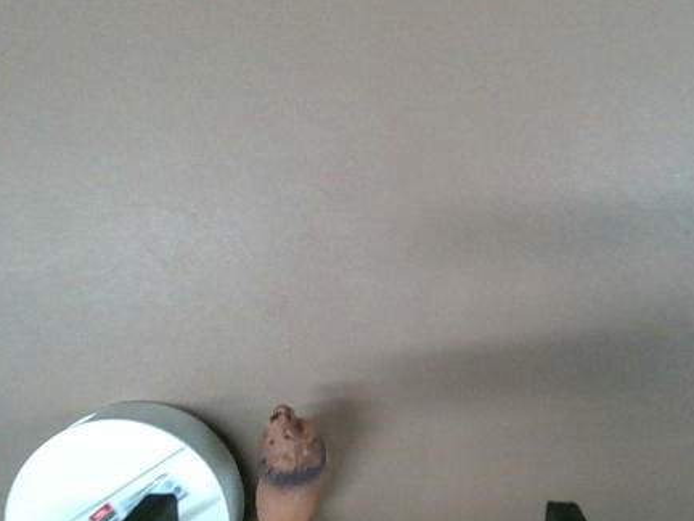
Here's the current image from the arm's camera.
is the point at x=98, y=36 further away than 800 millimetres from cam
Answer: no
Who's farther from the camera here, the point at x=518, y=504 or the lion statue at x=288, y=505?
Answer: the point at x=518, y=504
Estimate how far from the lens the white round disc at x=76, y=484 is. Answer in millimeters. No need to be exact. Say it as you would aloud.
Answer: three hundred twenty-seven millimetres
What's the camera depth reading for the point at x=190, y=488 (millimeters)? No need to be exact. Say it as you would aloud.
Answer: three hundred twenty-seven millimetres
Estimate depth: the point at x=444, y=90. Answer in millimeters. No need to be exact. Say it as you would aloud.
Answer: three hundred forty-nine millimetres
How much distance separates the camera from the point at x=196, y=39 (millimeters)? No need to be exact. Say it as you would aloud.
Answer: three hundred fifty-six millimetres
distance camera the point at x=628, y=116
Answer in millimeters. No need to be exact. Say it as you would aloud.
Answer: three hundred forty-four millimetres
